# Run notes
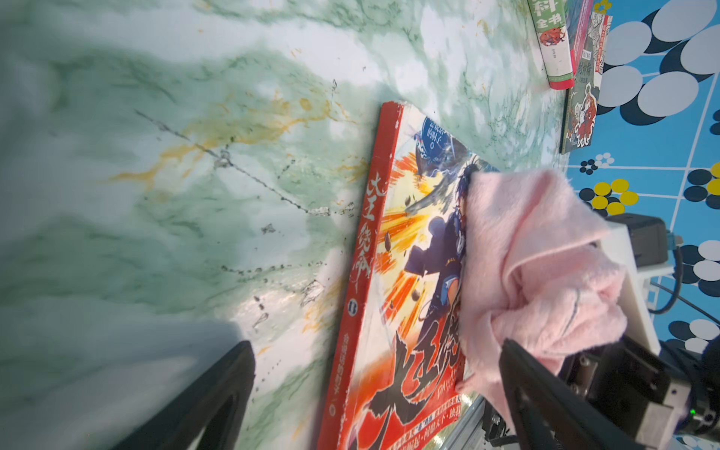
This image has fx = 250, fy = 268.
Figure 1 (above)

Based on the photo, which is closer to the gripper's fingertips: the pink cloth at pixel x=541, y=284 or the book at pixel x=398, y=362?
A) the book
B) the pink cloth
A)
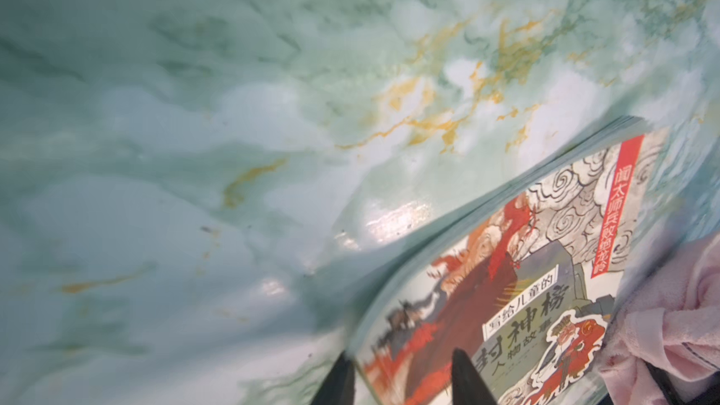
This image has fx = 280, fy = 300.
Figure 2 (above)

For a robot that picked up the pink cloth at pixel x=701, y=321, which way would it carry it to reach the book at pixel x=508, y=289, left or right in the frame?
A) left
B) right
A)
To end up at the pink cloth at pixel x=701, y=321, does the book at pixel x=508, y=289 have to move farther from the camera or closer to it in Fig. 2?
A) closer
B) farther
B)
